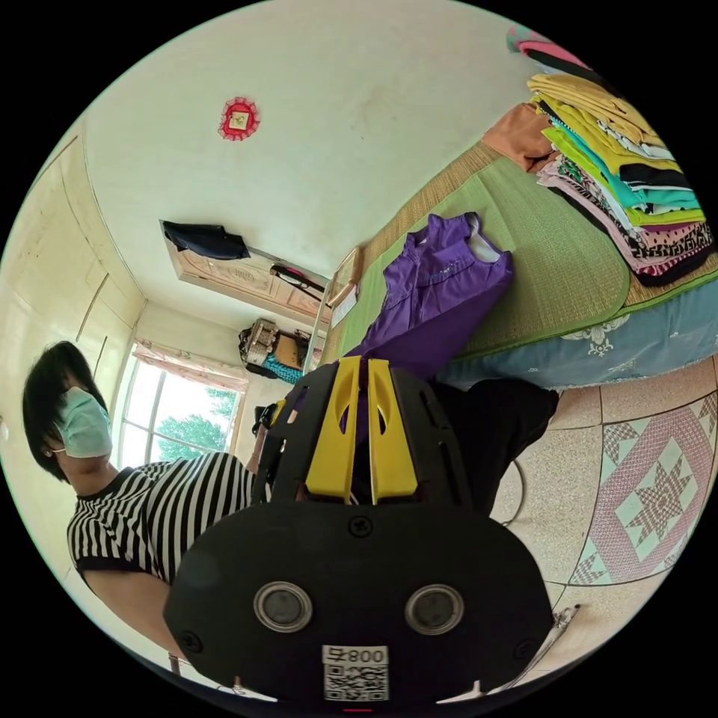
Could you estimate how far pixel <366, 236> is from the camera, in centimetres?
122.7 centimetres.
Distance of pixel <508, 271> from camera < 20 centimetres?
No.
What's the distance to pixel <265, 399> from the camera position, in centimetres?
297.6 centimetres.
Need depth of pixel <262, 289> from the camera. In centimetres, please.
204.4 centimetres.
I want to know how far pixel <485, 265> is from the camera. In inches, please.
17.7 inches.
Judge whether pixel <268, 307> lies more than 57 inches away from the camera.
Yes.
